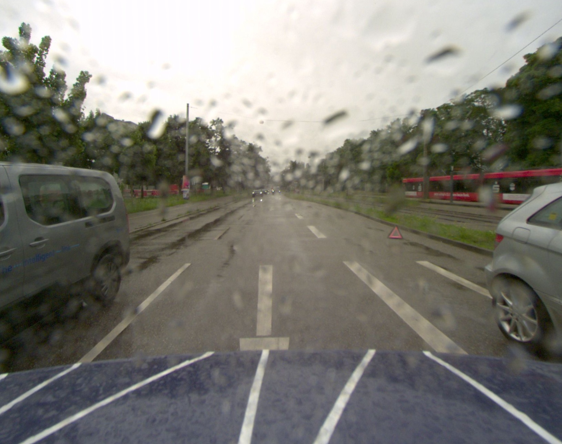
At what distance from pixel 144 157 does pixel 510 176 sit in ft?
106

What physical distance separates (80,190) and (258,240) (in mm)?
6667

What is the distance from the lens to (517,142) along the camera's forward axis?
38729mm

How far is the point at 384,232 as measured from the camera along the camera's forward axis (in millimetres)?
11272

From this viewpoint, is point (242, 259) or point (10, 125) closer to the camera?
point (242, 259)

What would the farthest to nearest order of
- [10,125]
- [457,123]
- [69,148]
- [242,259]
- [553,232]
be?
[457,123] > [69,148] > [10,125] > [242,259] > [553,232]

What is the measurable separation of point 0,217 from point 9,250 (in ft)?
0.96

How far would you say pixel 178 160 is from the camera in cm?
4916

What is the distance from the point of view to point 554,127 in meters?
35.0

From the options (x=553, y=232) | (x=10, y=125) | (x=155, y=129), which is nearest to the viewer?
(x=553, y=232)

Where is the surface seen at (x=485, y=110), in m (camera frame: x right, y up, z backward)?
(32.15, 17.67, -50.05)

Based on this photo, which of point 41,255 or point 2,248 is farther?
point 41,255

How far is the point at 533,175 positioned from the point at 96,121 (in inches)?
1534

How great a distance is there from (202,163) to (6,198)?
38.4 metres

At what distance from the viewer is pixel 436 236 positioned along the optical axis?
956 cm

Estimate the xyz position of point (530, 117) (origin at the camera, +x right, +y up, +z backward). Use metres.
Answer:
(28.69, 12.15, -36.83)

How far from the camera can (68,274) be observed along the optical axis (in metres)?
3.32

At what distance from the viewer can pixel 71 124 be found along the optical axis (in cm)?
1208

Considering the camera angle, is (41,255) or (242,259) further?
(242,259)

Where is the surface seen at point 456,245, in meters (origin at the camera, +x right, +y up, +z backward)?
(4.40, -0.56, -8.31)

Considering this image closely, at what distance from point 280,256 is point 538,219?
17.3 ft

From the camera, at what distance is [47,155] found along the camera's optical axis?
1210 centimetres

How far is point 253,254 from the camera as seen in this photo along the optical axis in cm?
777
